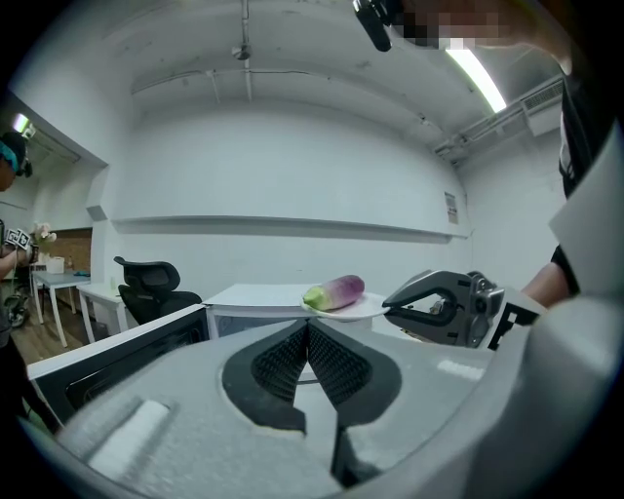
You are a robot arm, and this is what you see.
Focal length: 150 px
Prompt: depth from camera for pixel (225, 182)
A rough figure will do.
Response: Maybe 1.3 meters.

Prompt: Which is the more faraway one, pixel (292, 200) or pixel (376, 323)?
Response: Pixel (292, 200), it's more distant.

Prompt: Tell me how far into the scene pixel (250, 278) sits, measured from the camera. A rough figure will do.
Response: I'd estimate 1.4 meters.

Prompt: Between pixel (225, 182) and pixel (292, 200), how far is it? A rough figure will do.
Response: approx 0.7 meters

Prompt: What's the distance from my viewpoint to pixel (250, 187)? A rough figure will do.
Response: 1.3 meters, roughly.

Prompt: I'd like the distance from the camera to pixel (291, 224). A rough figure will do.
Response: I'd say 1.5 meters.

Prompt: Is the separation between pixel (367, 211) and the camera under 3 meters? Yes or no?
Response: yes

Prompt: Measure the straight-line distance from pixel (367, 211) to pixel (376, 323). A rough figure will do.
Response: My estimate is 1.2 meters.

